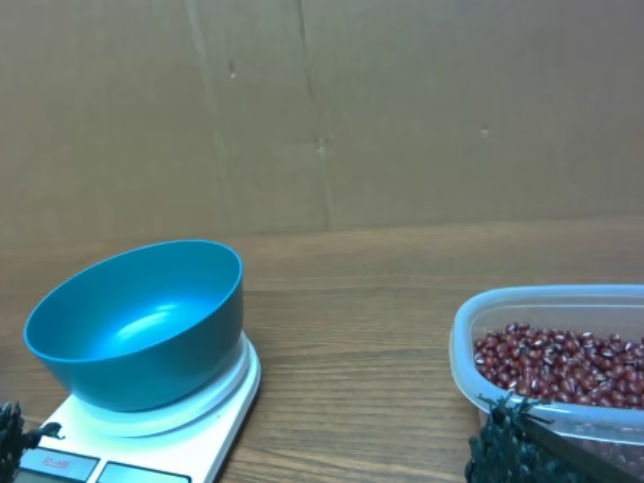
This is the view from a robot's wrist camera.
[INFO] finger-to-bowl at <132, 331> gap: 13.5 inches
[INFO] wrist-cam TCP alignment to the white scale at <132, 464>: left by 3.2 inches and down by 7.1 inches
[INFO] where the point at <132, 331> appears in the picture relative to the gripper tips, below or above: above
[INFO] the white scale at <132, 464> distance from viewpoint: 12.2 inches
